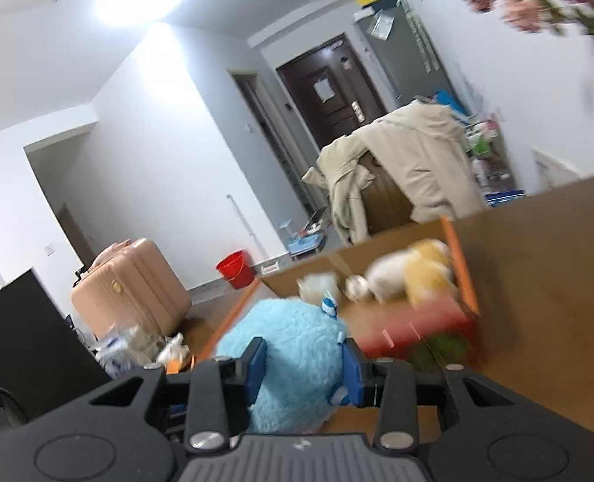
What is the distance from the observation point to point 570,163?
2.471 feet

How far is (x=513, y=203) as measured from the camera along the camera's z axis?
0.48 meters

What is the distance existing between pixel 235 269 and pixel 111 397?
3.09 m

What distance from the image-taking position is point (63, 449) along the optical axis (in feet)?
0.13

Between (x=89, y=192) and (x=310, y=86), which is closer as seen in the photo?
(x=89, y=192)

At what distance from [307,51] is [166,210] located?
3003 mm

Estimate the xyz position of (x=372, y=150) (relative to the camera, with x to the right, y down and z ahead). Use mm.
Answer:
(251, -308, 1041)

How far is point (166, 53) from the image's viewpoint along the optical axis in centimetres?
251.9

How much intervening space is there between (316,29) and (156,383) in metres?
4.97

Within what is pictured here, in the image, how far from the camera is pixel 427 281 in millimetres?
345

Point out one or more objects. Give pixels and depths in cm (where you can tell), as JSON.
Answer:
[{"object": "red bucket", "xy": [235, 269], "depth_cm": 309.7}, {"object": "plush toy", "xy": [294, 356], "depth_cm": 13.1}, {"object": "box", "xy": [424, 321]}, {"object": "pink suitcase", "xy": [129, 291], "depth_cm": 63.8}]

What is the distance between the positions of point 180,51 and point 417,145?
104.72 inches

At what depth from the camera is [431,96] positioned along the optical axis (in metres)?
2.49

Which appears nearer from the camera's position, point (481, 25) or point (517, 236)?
point (517, 236)

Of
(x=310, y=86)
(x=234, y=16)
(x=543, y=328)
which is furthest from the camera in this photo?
(x=310, y=86)

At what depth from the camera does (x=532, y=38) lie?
62.2cm

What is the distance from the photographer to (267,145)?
3516 mm

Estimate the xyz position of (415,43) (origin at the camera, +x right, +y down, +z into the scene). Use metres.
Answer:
(1.008, -1.750, 2.292)
